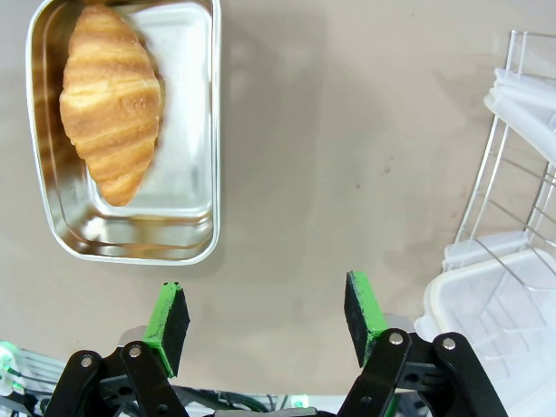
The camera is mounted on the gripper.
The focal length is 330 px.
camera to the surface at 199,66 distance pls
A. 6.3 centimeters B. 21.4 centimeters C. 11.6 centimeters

B. 21.4 centimeters

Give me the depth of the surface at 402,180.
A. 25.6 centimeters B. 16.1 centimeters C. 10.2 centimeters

A. 25.6 centimeters

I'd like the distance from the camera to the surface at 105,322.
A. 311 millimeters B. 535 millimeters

A. 311 millimeters

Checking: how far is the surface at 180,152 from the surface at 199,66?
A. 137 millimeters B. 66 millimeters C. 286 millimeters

B. 66 millimeters

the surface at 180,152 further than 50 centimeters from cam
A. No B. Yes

A. No

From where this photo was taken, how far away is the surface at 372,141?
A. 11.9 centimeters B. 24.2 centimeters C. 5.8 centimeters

B. 24.2 centimeters

